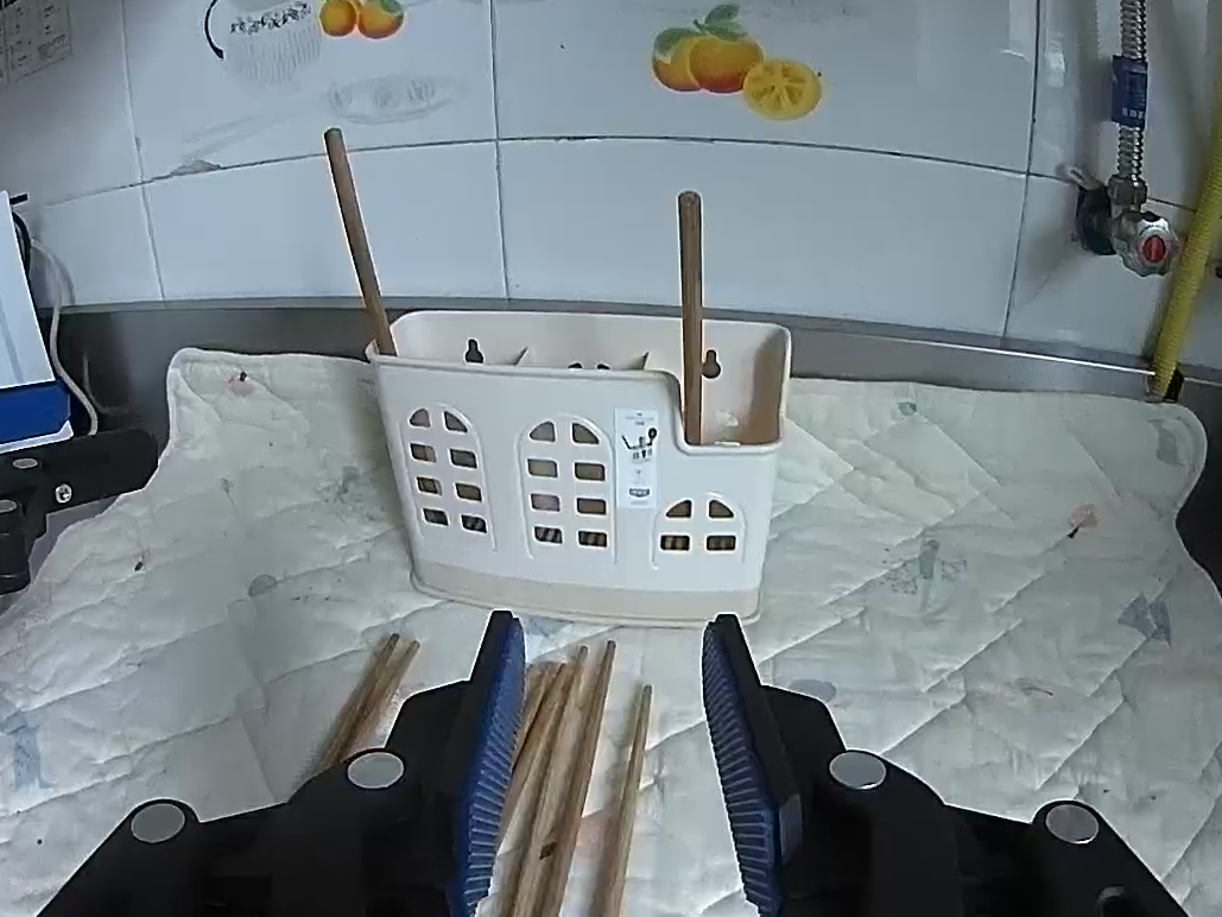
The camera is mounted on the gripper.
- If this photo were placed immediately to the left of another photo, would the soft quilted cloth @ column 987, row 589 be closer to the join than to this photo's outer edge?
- yes
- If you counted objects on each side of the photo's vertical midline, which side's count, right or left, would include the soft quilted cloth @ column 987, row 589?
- right
